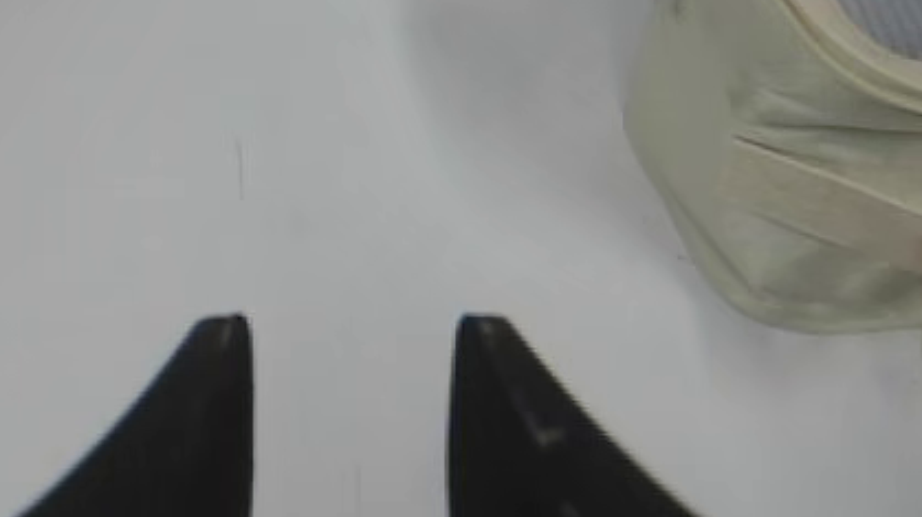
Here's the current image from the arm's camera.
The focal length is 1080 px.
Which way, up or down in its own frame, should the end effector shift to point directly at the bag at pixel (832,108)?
Down
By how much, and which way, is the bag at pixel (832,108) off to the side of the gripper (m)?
Right: 0.133 m
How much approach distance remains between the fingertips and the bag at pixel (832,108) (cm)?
Approximately 17.5 cm
